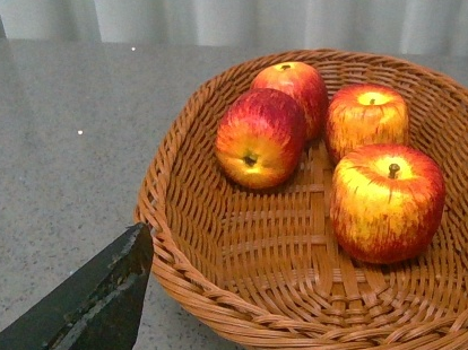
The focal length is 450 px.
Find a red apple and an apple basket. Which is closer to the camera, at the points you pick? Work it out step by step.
Red apple: at (367, 112), depth ≈ 33.3 cm
Apple basket: at (252, 261), depth ≈ 28.0 cm
Comparison: 28.0 < 33.3
Answer: apple basket
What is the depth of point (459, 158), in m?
0.35
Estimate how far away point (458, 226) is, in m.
0.30
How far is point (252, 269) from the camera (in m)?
0.27
